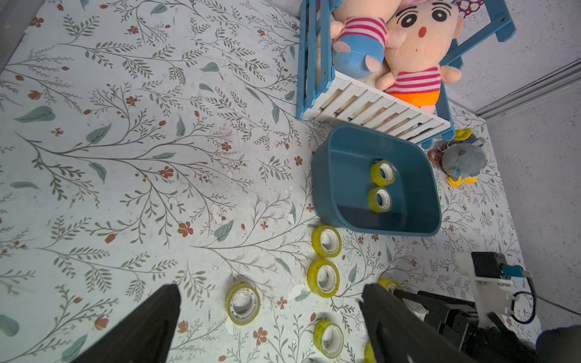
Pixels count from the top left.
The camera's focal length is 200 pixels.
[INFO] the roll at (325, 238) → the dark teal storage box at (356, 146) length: 18.0 centimetres.
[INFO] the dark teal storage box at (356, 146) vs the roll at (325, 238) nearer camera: The roll.
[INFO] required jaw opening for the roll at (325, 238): 5.1 centimetres.
